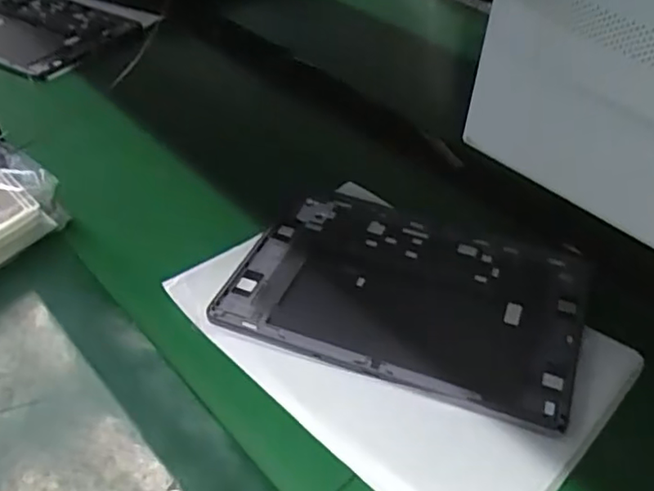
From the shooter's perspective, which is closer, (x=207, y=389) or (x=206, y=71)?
(x=207, y=389)

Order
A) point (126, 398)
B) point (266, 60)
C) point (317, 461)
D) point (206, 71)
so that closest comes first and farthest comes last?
point (317, 461), point (126, 398), point (266, 60), point (206, 71)

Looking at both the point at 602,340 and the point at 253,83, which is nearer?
the point at 602,340

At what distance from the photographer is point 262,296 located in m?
0.497

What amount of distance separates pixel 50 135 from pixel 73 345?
1.620 ft

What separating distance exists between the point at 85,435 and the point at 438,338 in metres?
0.246

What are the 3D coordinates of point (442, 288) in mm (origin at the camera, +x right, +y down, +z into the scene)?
(95, 35, 502)

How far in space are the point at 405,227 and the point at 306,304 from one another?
0.137 metres

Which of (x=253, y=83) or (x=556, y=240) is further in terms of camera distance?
(x=253, y=83)

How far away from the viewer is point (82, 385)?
438 mm

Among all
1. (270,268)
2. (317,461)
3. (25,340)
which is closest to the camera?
(317,461)

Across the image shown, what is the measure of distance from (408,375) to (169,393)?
0.163 m

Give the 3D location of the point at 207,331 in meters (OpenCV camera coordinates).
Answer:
(-0.090, 0.064, 0.475)

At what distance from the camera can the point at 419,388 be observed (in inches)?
16.46

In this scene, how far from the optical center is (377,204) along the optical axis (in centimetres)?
60.2

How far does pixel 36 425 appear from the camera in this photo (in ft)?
1.391

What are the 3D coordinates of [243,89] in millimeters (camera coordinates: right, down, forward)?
(-144, -270, 1085)

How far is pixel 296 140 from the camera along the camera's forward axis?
3.526ft

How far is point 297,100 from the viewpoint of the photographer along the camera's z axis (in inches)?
39.17

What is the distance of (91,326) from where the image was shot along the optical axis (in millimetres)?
478

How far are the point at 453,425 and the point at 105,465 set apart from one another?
0.219 meters

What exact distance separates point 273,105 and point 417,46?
34.4cm

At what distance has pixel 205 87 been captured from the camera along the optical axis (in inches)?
45.67
